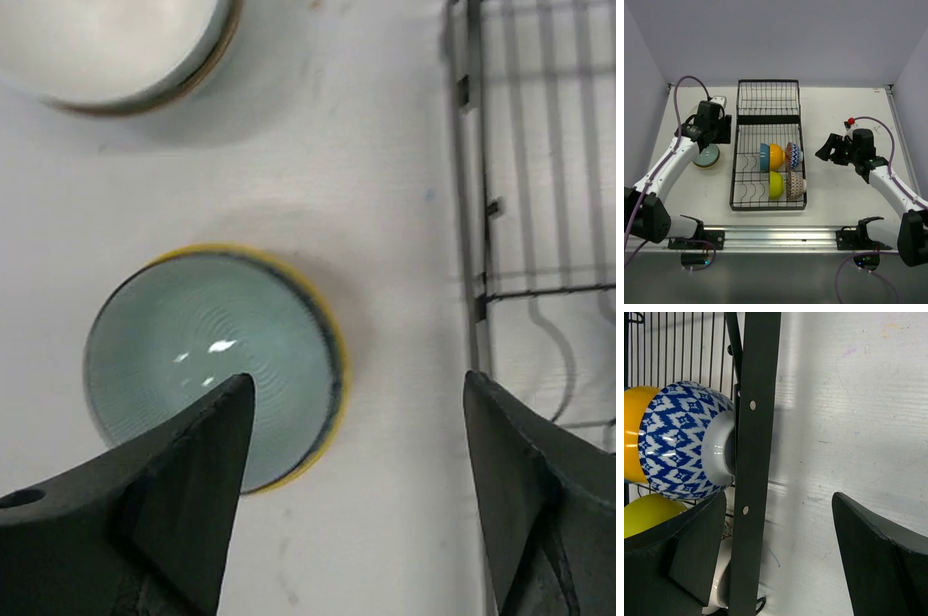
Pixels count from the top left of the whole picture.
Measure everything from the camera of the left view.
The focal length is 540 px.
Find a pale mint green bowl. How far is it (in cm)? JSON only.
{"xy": [209, 367], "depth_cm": 30.0}
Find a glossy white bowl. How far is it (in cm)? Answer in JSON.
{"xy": [91, 22], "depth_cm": 28.6}
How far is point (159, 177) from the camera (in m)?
0.296
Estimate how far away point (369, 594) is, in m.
0.319
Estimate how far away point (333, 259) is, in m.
0.298
